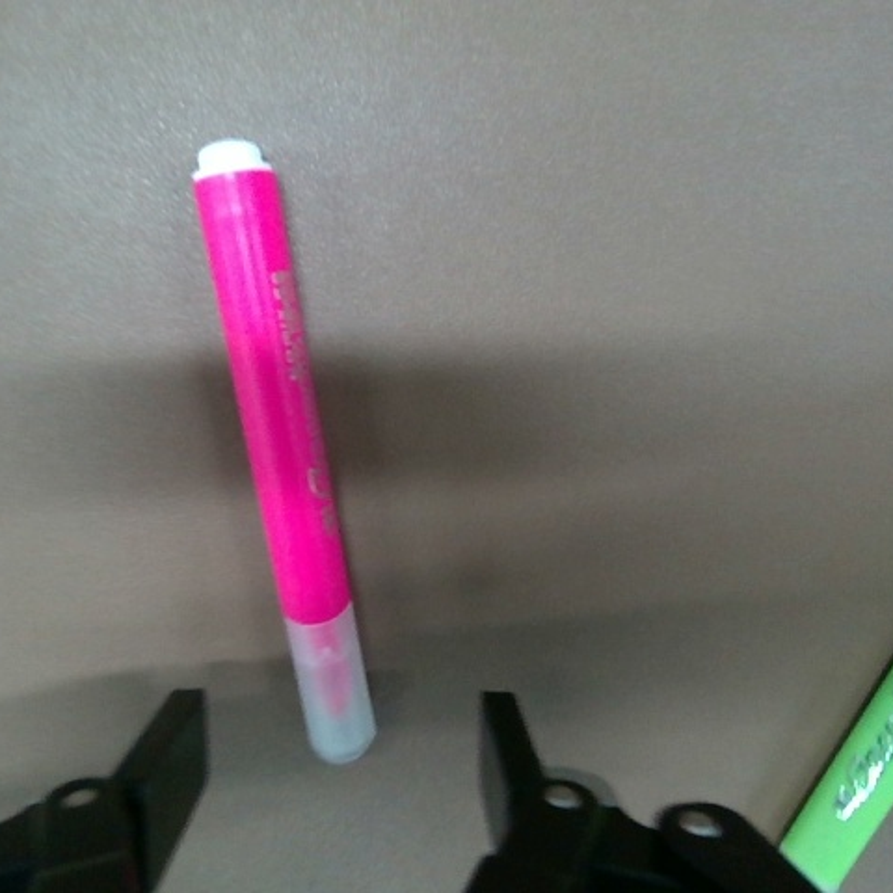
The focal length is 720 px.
I need to move sideways to line up with the pink marker located at x=239, y=199, and the move is 17 mm to the left.
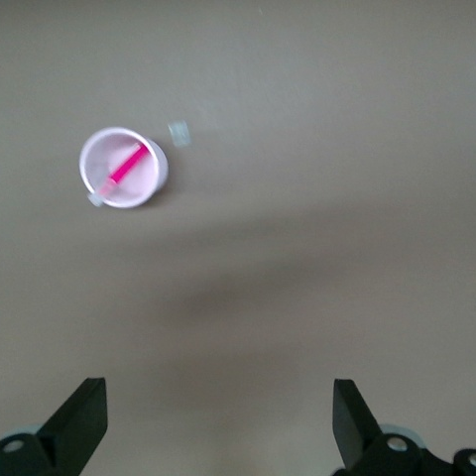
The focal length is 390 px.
I need to move sideways to line up with the pink marker located at x=116, y=178, and the move is 147 mm to the left.
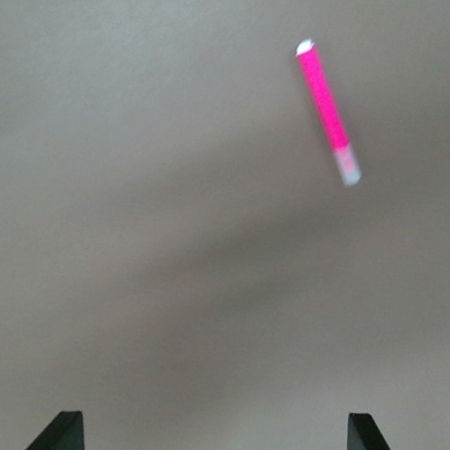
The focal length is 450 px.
I need to move sideways to line up with the pink marker located at x=307, y=54, and the move is 63 mm to the right.
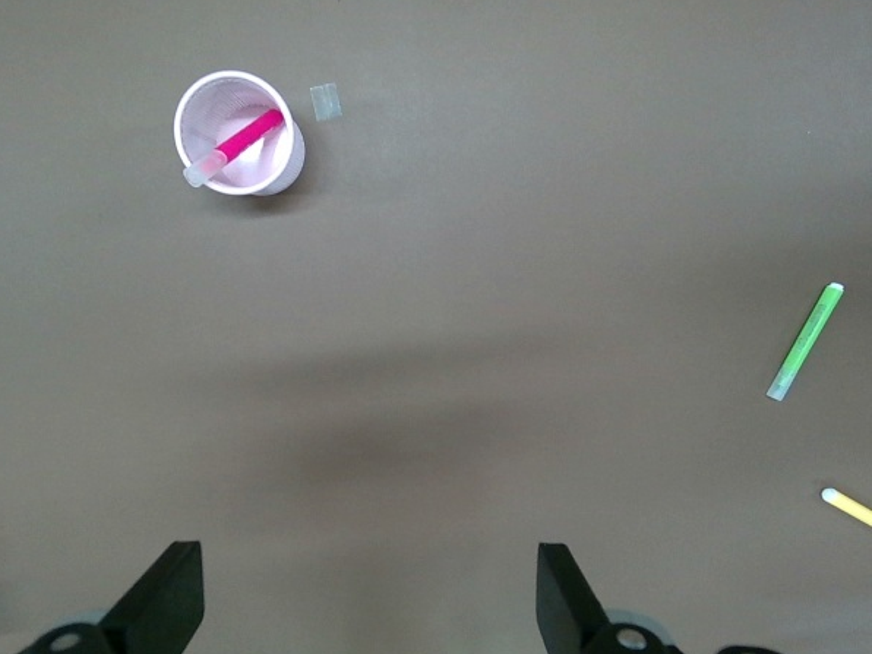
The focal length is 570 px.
I need to move sideways to line up with the pink marker located at x=214, y=163, and the move is 138 mm to the left.
